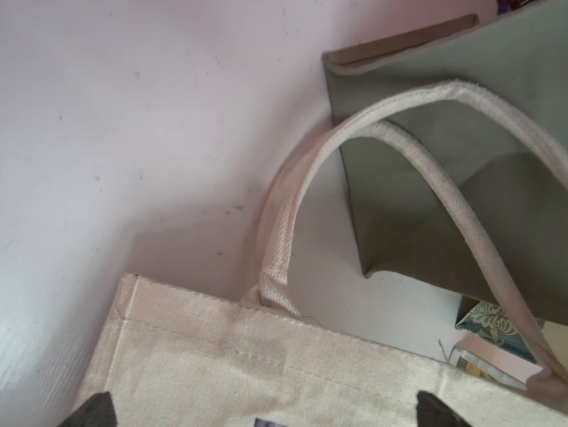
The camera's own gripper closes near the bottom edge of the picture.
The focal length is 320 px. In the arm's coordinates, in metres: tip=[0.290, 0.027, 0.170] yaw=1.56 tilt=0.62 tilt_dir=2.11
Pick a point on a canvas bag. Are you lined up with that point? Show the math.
Canvas bag: at (200, 363)
Spot straight below the gripper: (175, 310)
Error right in the image ≈ 0.009 m
Error up in the image ≈ -0.027 m
Image right, in the arm's axes = (cos(yaw), sin(yaw)) = (cos(1.56), sin(1.56)) = (0.011, 1.000)
Image up, in the arm's axes = (-sin(yaw), cos(yaw)) = (-1.000, 0.011)
Move = error right * image right + error up * image up = 0.009 * (0.011, 1.000) + (-0.027) * (-1.000, 0.011) = (0.027, 0.009) m
New position = tip + move = (0.290, 0.027) + (0.027, 0.009) = (0.317, 0.036) m
Distance to move = sqrt(0.027^2 + 0.009^2) = 0.028 m
Lined up (within 0.02 m)? 0.028 >= 0.02, so no
